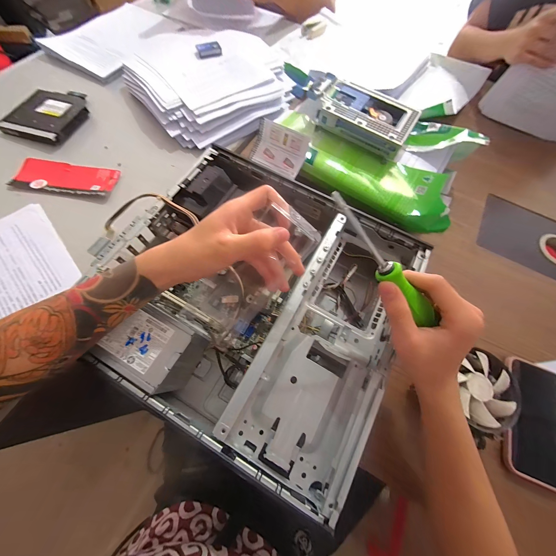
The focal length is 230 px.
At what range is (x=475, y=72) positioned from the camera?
0.635m

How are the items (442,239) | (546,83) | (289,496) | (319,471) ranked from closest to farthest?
(289,496) < (319,471) < (442,239) < (546,83)

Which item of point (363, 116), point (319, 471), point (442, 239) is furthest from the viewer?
point (442, 239)

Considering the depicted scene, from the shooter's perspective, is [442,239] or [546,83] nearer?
[442,239]

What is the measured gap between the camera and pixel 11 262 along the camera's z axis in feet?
1.251

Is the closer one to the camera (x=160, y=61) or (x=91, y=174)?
(x=91, y=174)

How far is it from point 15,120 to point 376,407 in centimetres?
84.2

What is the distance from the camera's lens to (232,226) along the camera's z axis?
0.722ft

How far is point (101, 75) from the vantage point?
56.1 centimetres

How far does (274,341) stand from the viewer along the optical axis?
10.62 inches

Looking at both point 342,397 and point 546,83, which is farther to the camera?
point 546,83

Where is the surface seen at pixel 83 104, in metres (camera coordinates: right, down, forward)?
(-0.430, -0.383, 0.516)

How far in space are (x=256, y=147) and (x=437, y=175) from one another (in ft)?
1.087

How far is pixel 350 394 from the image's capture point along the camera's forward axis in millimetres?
281

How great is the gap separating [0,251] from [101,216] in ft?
0.516

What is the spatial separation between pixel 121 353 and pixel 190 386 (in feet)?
0.377

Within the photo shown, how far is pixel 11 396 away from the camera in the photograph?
215 millimetres

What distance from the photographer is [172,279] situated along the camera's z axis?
230 millimetres

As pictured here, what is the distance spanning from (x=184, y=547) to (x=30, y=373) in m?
0.250

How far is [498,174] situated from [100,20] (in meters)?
1.177

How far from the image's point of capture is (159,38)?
564 millimetres

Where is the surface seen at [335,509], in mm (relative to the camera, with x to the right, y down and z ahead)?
(53, 212, 214)

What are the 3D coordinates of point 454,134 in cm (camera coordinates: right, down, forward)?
(33.1, -26.9, 43.7)
